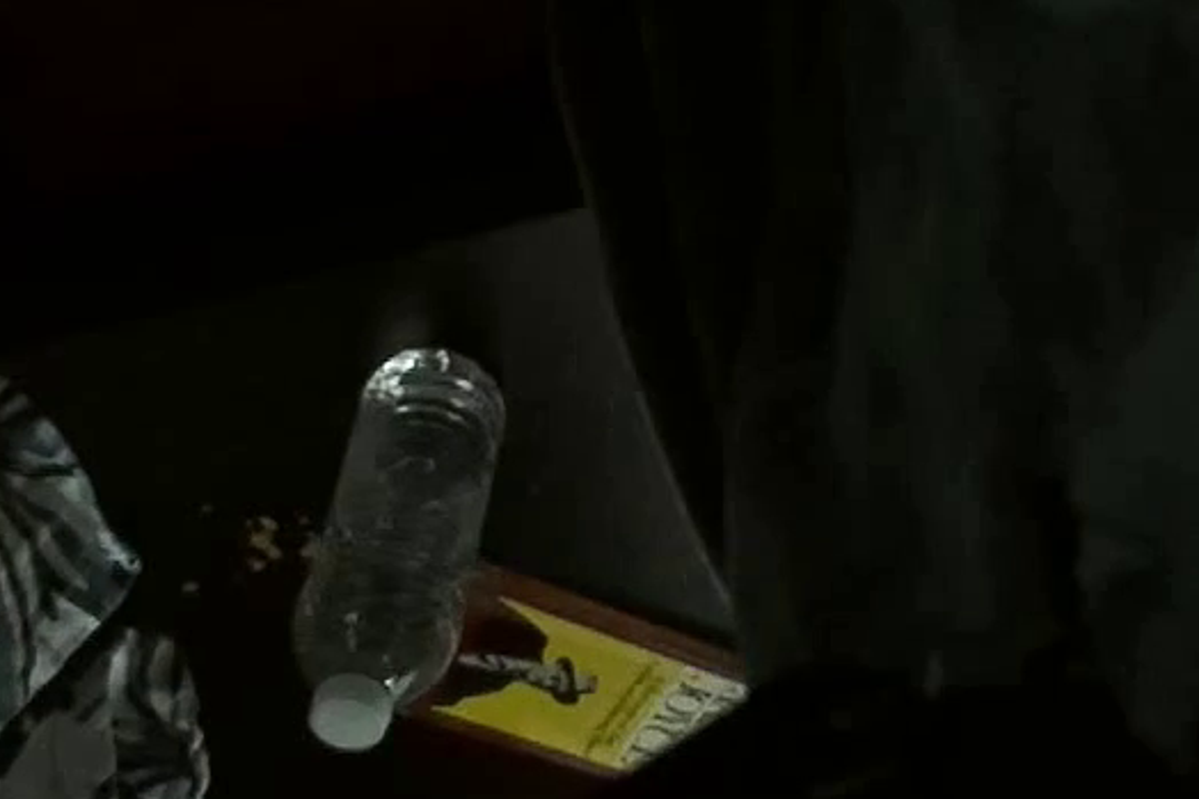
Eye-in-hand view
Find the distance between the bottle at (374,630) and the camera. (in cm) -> Looks like 64.5 centimetres.
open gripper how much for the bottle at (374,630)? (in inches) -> The bottle at (374,630): about 2.5 inches.
